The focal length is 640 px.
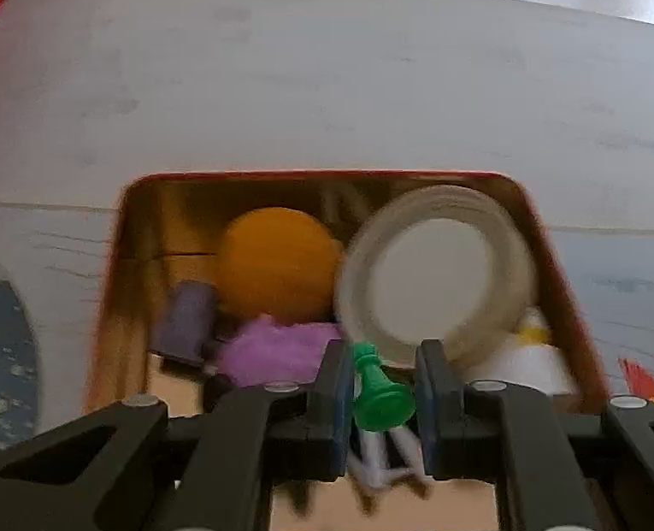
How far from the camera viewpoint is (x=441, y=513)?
0.24 meters

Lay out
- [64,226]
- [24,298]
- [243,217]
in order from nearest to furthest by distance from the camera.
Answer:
1. [243,217]
2. [24,298]
3. [64,226]

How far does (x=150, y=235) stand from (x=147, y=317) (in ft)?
0.12

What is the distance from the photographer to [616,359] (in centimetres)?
29.7

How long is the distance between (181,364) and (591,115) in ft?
1.12

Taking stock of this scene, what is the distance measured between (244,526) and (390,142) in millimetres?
350

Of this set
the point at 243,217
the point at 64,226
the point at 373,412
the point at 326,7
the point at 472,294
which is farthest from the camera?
the point at 326,7

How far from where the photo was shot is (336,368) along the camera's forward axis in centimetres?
12.9

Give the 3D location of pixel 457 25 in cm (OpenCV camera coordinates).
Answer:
(10.9, -20.2, 50.6)

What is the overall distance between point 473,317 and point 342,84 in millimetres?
259

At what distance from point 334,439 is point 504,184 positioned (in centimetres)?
20.7

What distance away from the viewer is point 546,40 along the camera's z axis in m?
0.50

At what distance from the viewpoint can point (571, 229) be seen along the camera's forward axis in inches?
14.01

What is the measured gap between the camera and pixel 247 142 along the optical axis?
387 mm

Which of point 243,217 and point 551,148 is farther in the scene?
point 551,148

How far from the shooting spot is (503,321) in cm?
22.2

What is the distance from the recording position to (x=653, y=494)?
69 millimetres

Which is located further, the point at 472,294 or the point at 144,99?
the point at 144,99

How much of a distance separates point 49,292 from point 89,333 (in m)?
0.04

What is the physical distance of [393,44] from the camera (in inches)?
18.71

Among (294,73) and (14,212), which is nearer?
(14,212)

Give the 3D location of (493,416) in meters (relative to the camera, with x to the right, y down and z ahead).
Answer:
(0.027, 0.025, 0.101)

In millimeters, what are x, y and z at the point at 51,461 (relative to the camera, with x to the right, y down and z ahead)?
(-39, 28, 82)
